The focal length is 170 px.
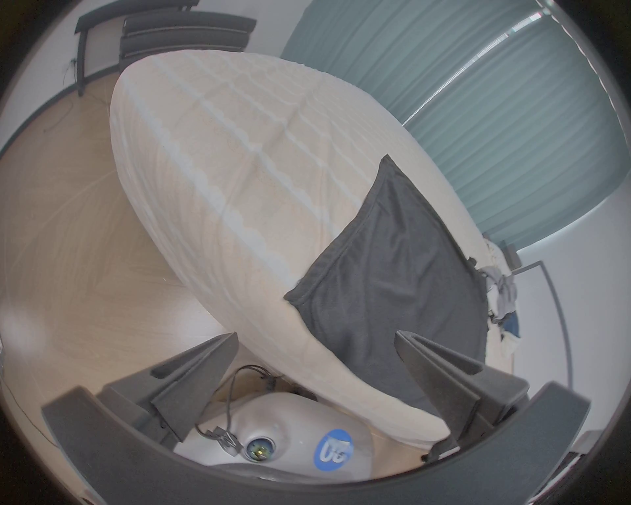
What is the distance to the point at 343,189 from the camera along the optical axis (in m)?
0.23

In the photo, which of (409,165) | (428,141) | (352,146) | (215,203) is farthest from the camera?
(428,141)

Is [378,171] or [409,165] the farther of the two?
[409,165]

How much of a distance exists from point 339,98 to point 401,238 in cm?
53.4

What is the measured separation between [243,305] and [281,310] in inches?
1.67

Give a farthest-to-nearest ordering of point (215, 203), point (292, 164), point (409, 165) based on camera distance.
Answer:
point (409, 165) → point (292, 164) → point (215, 203)

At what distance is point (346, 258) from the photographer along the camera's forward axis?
0.18 metres

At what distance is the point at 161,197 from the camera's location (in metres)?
0.14

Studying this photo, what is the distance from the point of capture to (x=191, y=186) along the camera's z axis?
133 mm

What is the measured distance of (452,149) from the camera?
42.46 inches

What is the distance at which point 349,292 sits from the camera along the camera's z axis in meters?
0.17

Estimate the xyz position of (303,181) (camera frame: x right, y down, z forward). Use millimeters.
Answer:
(-14, -84, 193)

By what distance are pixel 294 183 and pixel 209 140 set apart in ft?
0.36

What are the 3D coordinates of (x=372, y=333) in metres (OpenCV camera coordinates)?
(0.061, 0.085, 0.164)

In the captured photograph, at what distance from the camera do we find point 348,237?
0.19 metres

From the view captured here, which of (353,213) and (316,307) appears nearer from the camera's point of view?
(316,307)

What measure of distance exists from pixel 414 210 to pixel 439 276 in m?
0.14

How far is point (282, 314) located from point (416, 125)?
1800mm

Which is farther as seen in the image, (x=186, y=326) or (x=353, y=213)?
(x=186, y=326)

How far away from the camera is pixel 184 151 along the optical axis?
0.435 feet

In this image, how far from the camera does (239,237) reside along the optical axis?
139 millimetres

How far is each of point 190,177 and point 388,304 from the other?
0.820 ft

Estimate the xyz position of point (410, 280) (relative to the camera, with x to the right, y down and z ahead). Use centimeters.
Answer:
(13.6, 4.1, 22.3)
